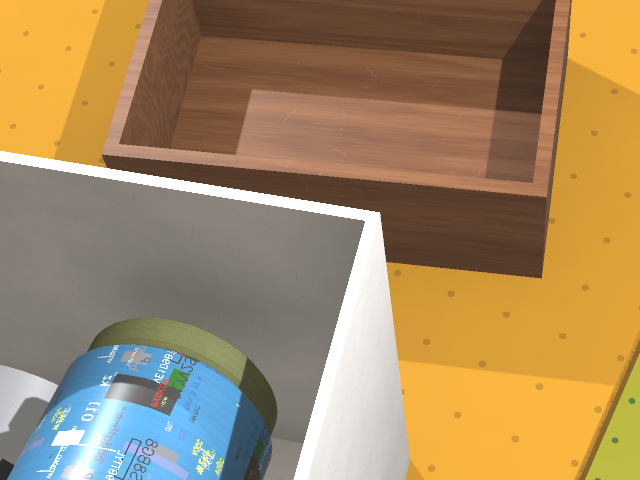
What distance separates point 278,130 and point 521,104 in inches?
5.23

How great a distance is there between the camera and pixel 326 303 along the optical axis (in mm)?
557

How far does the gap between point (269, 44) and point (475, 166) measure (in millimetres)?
144

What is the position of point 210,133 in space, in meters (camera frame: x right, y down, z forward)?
(-0.060, -0.058, 0.791)

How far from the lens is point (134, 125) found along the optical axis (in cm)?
72.4

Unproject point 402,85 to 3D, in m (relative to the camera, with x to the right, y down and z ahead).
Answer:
(0.046, -0.085, 0.795)

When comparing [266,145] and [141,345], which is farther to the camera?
[266,145]

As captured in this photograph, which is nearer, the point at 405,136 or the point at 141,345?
the point at 141,345

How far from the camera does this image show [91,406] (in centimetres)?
52.1

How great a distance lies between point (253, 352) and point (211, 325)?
0.024 metres

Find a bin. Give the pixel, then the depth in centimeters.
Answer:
(361, 113), 78.8 centimeters

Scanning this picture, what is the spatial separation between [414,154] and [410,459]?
17.3 centimetres

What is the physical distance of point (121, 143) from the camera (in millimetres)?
706

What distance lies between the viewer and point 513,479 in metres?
0.673

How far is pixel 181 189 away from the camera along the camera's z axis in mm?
510

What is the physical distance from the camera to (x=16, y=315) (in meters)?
0.644

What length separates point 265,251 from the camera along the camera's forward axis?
1.749 feet

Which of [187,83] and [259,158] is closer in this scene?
[259,158]
